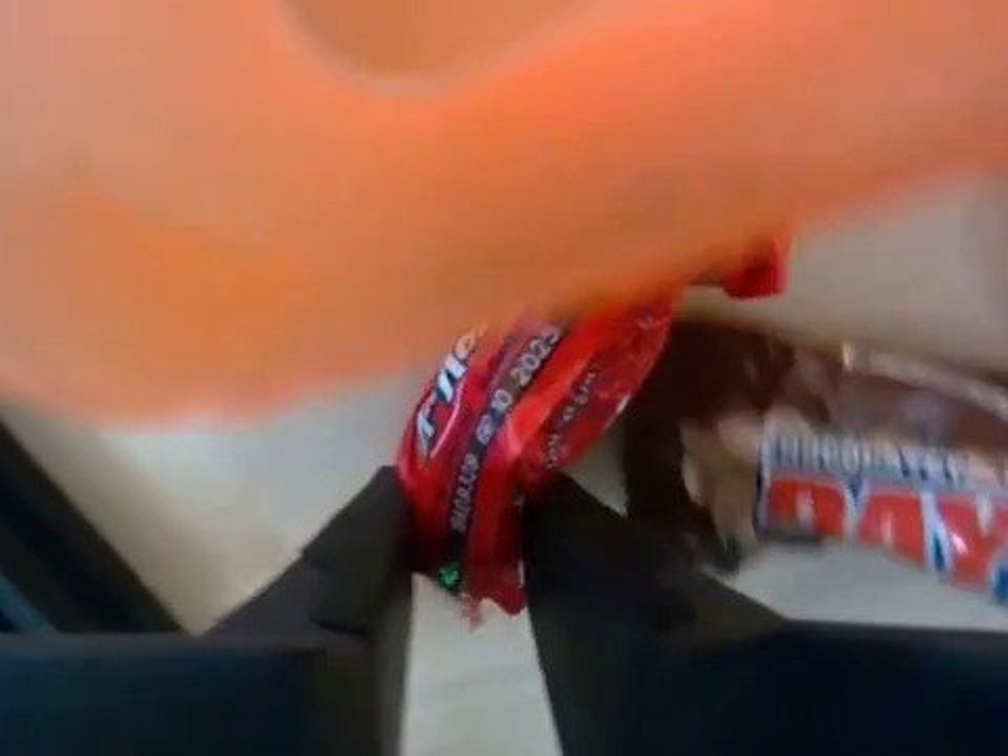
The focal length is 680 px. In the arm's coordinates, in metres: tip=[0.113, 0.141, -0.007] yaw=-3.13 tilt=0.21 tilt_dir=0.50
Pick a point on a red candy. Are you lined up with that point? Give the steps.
Red candy: pixel (513, 429)
Going straight down, the gripper lands at: (470, 502)
Gap right in the image ~ 0.006 m
Gap up in the image ~ 0.025 m
Image right, in the arm's axes = (cos(yaw), sin(yaw)) = (cos(-3.13), sin(-3.13)) = (-1.000, -0.012)
Image up, in the arm's axes = (-sin(yaw), cos(yaw)) = (0.012, -1.000)
Move = gap right * image right + gap up * image up = 0.006 * (-1.000, -0.012) + 0.025 * (0.012, -1.000) = (-0.006, -0.025) m
Goal = tip + move = (0.113, 0.141) + (-0.006, -0.025) = (0.107, 0.116) m
Length of the move = sqrt((-0.006)**2 + (-0.025)**2) = 0.026 m
Lined up (within 0.02 m)? 0.026 >= 0.02, so no
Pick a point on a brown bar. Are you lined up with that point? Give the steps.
Brown bar: pixel (897, 505)
Going straight down, the gripper lands at: (470, 502)
Gap right in the image ~ 0.052 m
Gap up in the image ~ 0.017 m
Image right, in the arm's axes = (cos(yaw), sin(yaw)) = (cos(-3.13), sin(-3.13)) = (-1.000, -0.012)
Image up, in the arm's axes = (-sin(yaw), cos(yaw)) = (0.012, -1.000)
Move = gap right * image right + gap up * image up = 0.052 * (-1.000, -0.012) + 0.017 * (0.012, -1.000) = (-0.052, -0.018) m
Goal = tip + move = (0.113, 0.141) + (-0.052, -0.018) = (0.061, 0.123) m
Length of the move = sqrt((-0.052)**2 + (-0.018)**2) = 0.055 m
Lined up (within 0.02 m)? 0.055 >= 0.02, so no
